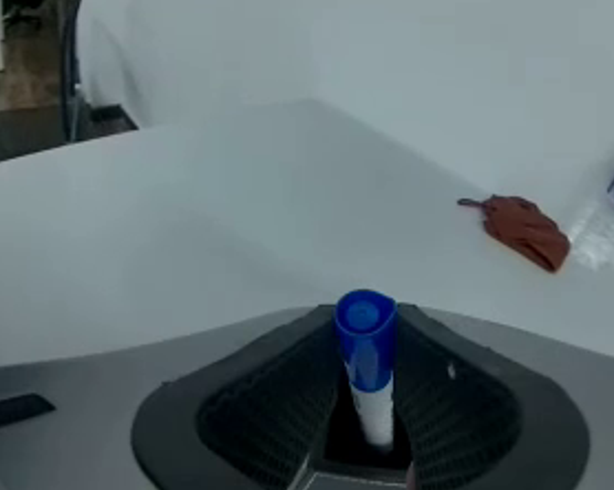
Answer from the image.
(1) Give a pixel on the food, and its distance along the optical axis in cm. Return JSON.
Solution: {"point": null, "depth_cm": null}
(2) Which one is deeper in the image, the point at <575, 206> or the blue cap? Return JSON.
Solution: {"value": "point at <575, 206>"}
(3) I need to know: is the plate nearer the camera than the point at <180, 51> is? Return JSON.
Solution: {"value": null}
